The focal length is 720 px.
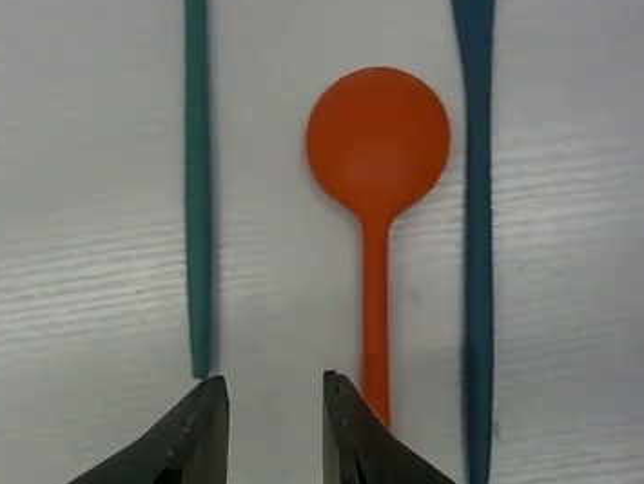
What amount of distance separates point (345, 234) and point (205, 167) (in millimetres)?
48

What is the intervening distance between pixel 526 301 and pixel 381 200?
0.05 m

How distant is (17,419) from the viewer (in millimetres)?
221

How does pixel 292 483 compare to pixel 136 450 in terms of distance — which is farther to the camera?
pixel 292 483

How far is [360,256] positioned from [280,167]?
0.04 metres

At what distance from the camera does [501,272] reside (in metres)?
0.21

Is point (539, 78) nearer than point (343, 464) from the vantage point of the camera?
No

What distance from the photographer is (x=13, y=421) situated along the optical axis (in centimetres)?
22.1

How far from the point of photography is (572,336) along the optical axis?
0.21 m

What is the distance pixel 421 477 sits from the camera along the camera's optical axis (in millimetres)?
89

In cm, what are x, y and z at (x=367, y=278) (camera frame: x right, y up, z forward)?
(1.3, -1.1, 21.2)

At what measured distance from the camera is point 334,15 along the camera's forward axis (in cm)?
22.5

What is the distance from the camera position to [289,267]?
0.719 feet

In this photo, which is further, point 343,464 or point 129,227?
point 129,227

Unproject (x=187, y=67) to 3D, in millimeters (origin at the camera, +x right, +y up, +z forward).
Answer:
(-42, 54, 226)

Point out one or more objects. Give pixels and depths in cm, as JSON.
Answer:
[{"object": "orange spoon", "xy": [378, 140], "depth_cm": 21.2}]

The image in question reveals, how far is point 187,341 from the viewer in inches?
8.64

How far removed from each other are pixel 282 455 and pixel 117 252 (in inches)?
3.20
